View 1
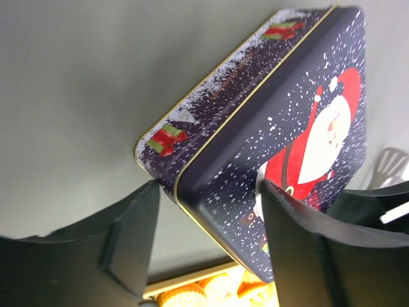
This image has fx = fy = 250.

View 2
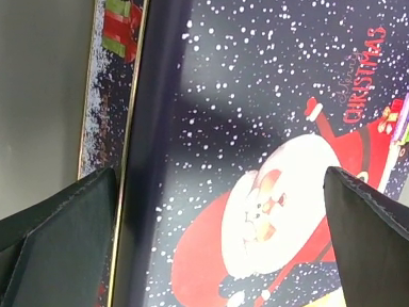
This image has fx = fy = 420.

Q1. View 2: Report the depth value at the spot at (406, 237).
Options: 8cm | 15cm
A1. 8cm

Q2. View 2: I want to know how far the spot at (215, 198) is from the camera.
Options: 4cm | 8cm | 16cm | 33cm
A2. 16cm

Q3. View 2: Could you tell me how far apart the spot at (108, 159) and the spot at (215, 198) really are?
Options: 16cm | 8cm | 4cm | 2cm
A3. 4cm

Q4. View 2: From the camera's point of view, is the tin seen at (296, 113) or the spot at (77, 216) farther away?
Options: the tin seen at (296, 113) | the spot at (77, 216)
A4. the tin seen at (296, 113)

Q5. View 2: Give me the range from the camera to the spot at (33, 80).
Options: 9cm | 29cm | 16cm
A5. 16cm

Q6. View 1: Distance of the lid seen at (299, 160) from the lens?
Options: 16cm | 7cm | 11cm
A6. 16cm

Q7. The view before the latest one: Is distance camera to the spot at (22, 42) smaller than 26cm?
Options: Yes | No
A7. Yes

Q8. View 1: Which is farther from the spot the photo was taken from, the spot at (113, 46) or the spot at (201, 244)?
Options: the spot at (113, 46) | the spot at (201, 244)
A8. the spot at (201, 244)

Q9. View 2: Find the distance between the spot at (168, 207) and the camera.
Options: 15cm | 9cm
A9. 15cm

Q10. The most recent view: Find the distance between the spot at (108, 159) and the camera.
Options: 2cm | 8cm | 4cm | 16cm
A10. 16cm

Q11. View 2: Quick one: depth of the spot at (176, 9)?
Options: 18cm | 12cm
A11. 12cm

